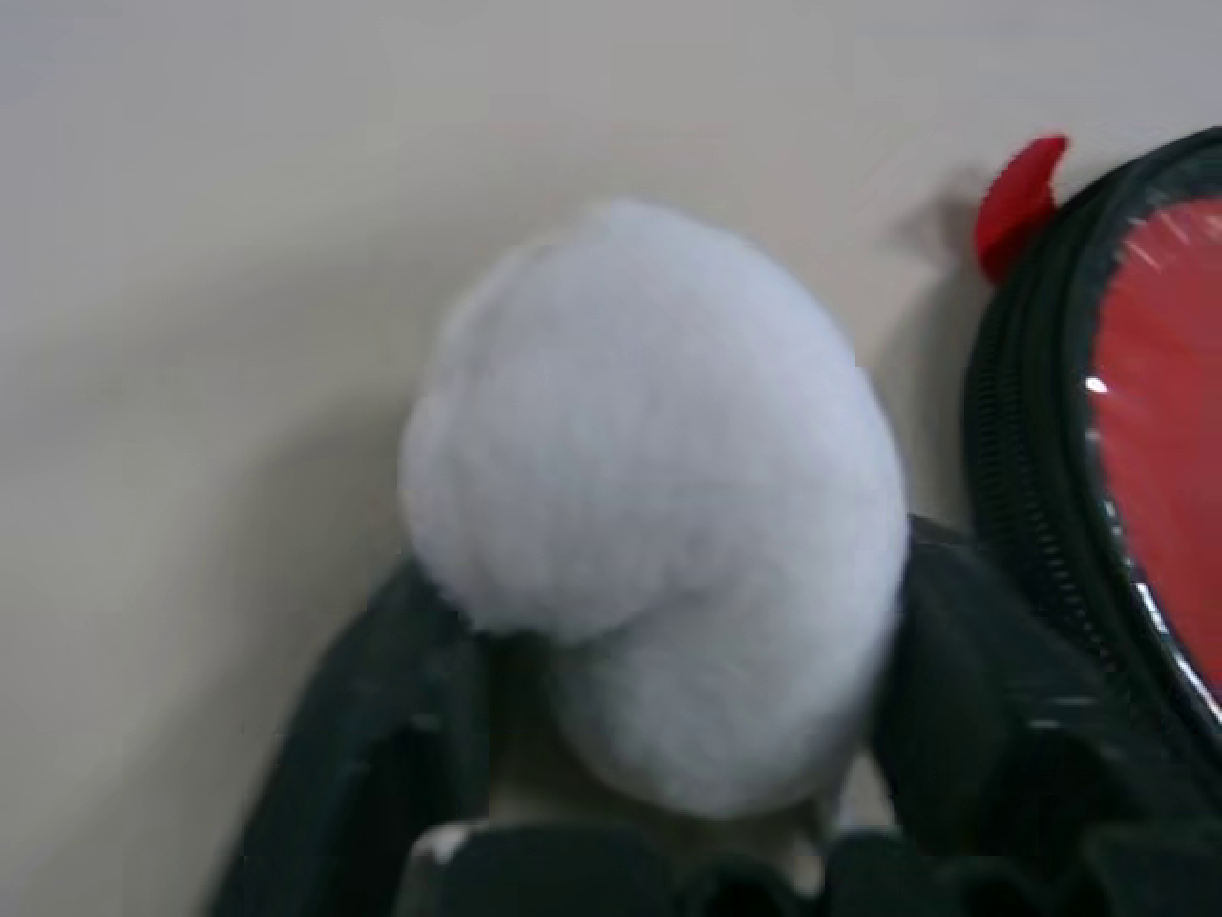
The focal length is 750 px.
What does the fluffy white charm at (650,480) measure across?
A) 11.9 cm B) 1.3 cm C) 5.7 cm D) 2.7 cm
C)
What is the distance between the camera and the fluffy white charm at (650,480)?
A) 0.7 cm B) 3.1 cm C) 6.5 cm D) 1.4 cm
C)
